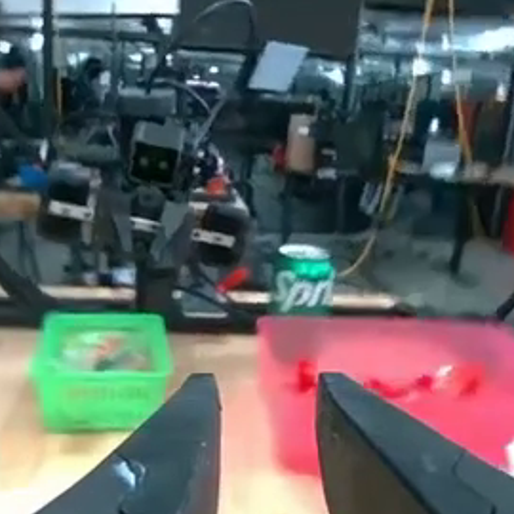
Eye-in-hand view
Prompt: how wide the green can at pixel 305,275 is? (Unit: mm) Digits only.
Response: 59

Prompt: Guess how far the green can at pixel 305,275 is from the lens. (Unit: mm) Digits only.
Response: 633

